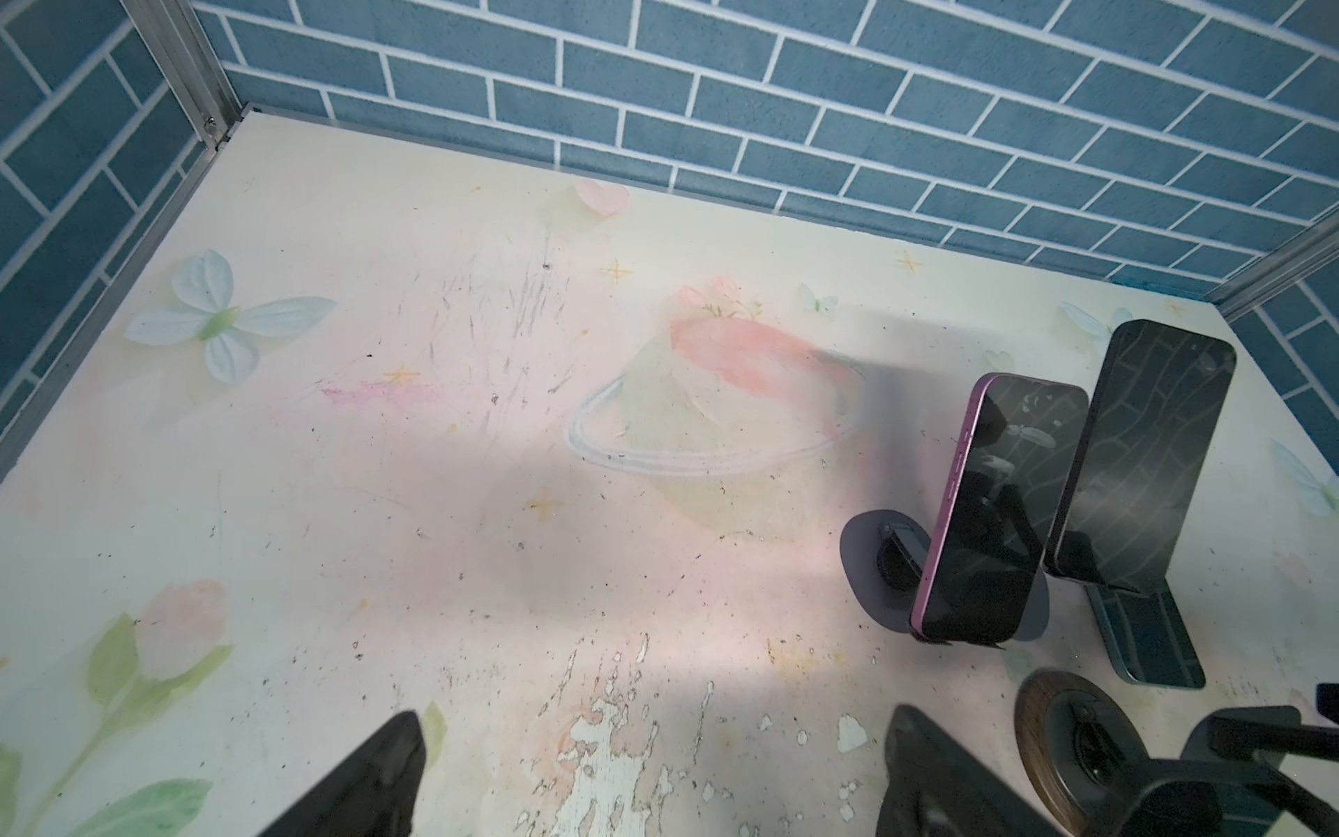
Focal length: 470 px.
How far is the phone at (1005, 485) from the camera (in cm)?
25.3
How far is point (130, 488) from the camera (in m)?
0.27
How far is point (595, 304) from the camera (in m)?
0.40
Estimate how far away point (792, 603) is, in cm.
31.5
